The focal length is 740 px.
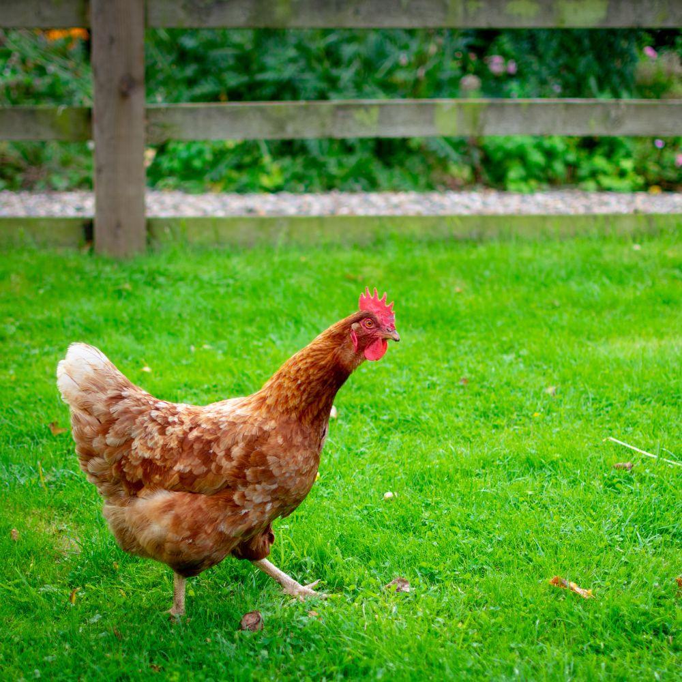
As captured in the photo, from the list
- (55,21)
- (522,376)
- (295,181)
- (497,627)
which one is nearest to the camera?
(497,627)

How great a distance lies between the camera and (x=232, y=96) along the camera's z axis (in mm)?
10172

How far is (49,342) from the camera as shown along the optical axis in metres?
5.32

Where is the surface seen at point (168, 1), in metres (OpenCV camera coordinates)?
(-1.44, -2.84, 6.17)

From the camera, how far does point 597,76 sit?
10117 millimetres

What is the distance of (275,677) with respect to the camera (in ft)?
9.29

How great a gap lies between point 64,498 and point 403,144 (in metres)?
7.32

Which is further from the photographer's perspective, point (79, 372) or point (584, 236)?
point (584, 236)

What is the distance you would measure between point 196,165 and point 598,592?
794 cm

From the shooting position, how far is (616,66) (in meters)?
10.2

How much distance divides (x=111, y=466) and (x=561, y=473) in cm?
232

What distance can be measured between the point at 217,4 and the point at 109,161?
1594 mm

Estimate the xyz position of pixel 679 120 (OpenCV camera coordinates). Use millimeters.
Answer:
(3019, -1967, 6586)

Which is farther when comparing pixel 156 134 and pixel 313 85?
pixel 313 85

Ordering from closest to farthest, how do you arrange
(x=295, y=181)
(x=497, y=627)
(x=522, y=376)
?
(x=497, y=627) → (x=522, y=376) → (x=295, y=181)

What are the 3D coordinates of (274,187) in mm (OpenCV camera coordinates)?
(-847, -1951, 9414)

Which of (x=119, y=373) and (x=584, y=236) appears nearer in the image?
(x=119, y=373)

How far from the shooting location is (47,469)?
4.08 meters

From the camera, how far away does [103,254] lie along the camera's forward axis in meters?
6.49

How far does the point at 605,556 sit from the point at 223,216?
4686 mm

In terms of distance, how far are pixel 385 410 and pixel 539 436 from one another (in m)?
0.95

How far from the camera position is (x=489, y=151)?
380 inches

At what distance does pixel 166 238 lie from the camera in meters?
6.65
